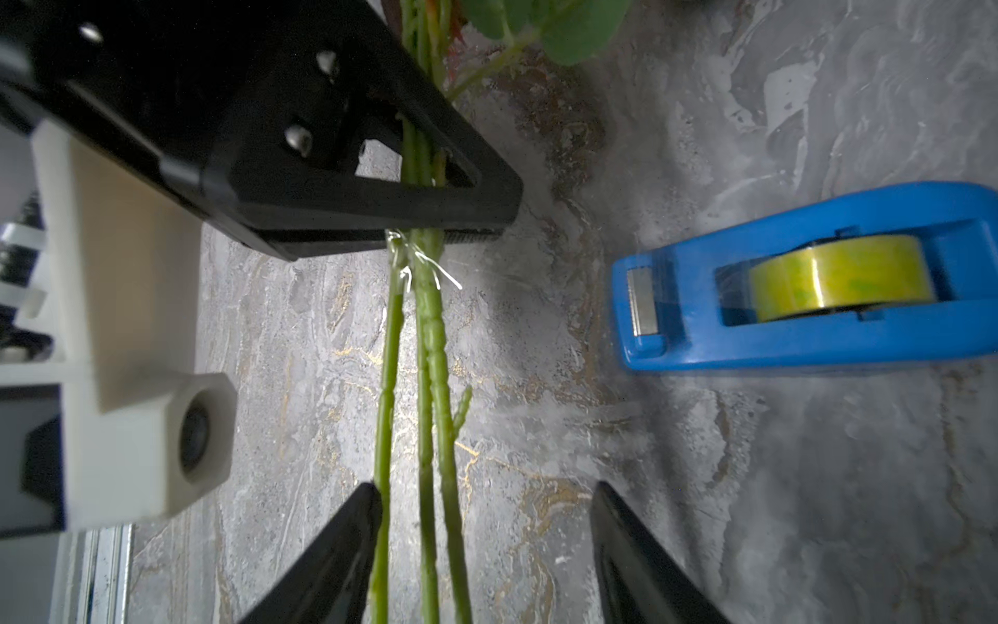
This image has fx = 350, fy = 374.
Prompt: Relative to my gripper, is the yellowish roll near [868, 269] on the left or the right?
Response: right

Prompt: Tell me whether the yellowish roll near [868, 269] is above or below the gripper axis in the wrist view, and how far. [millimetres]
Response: up 51

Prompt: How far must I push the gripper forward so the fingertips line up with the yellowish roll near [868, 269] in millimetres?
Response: 35

